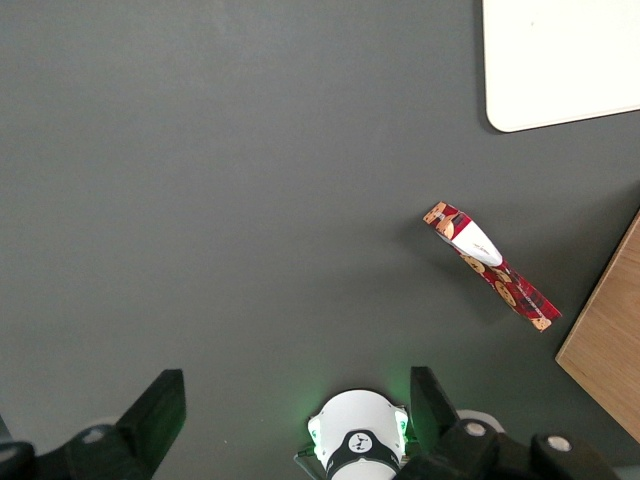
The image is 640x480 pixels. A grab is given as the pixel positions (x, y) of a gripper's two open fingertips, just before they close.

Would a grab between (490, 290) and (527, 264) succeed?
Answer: Yes

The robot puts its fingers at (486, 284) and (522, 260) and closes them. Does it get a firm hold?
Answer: Yes

